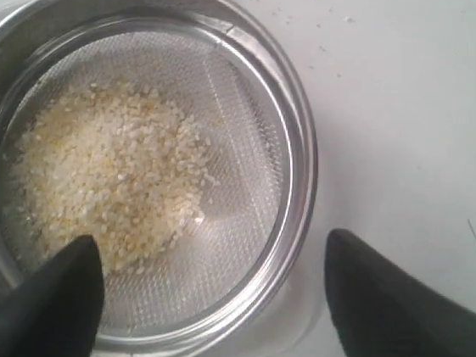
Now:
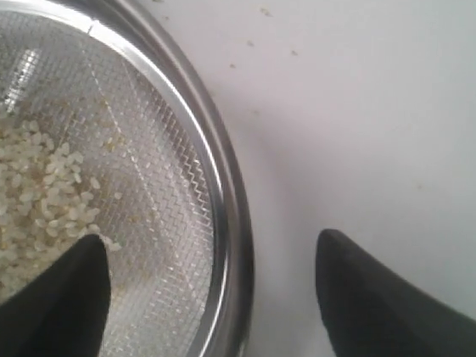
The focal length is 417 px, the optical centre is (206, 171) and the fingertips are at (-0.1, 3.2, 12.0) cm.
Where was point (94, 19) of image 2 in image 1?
[219, 41]
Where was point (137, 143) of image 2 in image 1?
[234, 125]
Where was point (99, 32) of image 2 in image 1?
[221, 50]
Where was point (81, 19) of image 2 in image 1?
[211, 41]
